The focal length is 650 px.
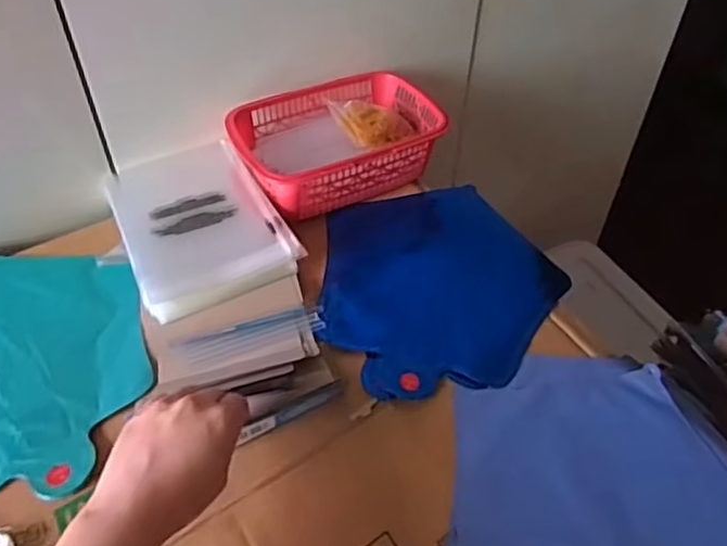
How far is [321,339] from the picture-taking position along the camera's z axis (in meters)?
0.583

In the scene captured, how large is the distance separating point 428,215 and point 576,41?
43.18 inches

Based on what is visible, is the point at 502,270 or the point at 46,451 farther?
the point at 502,270

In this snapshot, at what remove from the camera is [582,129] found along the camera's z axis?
5.374 ft

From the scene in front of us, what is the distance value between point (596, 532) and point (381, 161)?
0.372 metres

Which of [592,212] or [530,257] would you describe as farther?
[592,212]

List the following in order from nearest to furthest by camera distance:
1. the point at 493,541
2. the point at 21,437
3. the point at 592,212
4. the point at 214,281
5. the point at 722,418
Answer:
the point at 493,541
the point at 21,437
the point at 214,281
the point at 722,418
the point at 592,212

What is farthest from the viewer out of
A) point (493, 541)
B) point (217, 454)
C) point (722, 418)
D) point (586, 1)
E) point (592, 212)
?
point (592, 212)

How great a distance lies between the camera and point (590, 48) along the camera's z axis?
1530mm

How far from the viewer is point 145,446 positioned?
0.421 metres

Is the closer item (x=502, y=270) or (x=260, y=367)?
(x=260, y=367)

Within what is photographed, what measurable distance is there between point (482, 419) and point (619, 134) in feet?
4.173

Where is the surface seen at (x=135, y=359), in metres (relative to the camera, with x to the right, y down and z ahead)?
(-0.187, 0.067, 0.568)

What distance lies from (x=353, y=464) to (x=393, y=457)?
1.20 inches

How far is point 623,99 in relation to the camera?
154.4cm

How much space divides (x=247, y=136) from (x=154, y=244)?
0.510 feet

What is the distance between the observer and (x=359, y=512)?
1.623 feet

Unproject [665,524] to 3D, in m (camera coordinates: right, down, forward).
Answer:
(0.222, 0.179, 0.493)

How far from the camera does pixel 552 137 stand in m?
1.683

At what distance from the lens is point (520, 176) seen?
1745 mm

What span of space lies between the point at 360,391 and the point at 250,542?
0.434ft

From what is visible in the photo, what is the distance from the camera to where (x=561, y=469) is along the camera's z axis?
0.516m

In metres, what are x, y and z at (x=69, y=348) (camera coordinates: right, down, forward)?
(-0.245, 0.059, 0.582)
